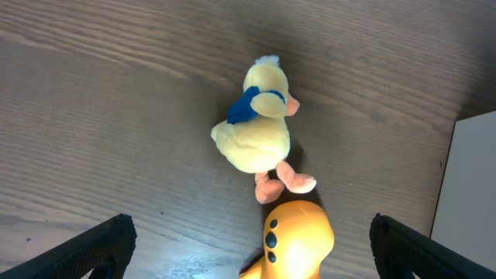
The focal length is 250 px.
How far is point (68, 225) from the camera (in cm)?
26.5
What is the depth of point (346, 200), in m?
0.287
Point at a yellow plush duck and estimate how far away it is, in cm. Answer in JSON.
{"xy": [250, 136], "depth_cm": 22.8}
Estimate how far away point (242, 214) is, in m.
0.278
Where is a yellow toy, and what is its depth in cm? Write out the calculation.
Position in the image: (298, 233)
Opposite edges: (263, 234), (321, 261)
Size in the image = sqrt((321 - 263)^2 + (261 - 234)^2) = 64 px
Physical size: about 5.6 cm
Distance = focal length * physical size / size in the image = 250 * 5.6 / 64 = 21.9 cm
